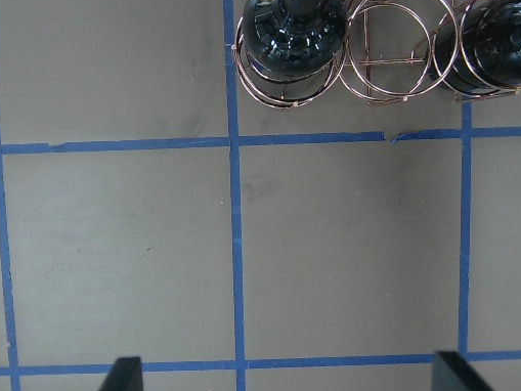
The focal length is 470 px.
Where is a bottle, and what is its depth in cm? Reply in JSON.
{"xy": [295, 14], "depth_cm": 27.7}
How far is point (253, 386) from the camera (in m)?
0.512
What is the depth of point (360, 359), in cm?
50.7
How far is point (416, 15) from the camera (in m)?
0.441
